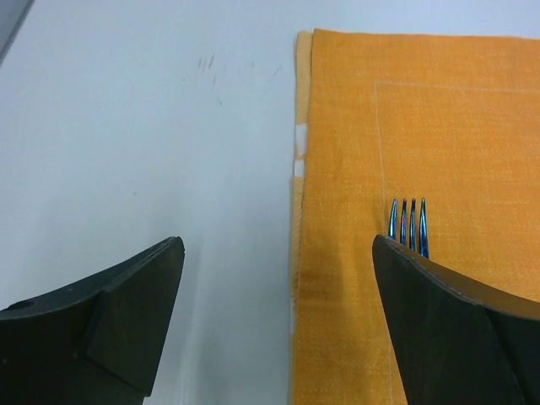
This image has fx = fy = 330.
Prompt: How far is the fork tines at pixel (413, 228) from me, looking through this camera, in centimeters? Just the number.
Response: 18.7

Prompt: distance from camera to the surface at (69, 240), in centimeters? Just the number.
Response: 19.6

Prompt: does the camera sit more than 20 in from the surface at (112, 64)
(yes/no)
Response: No.

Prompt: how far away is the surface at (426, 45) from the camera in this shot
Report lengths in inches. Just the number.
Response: 9.7

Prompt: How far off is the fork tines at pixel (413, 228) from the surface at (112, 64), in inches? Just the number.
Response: 9.7

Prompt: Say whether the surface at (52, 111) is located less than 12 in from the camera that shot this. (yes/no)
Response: Yes.

